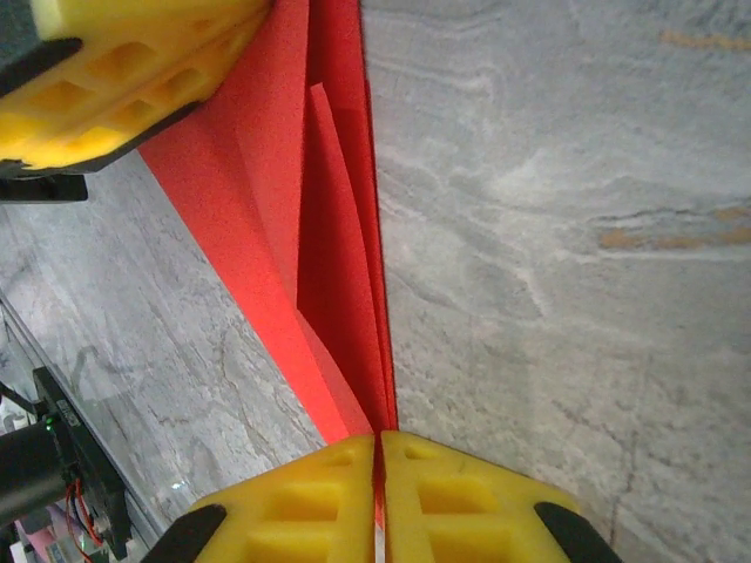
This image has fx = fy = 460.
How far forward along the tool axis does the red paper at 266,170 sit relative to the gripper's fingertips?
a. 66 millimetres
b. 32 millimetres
b
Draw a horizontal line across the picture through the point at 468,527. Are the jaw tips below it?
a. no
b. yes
a
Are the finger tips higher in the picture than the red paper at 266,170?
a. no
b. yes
a
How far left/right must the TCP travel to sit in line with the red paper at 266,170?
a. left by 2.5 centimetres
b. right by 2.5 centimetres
a
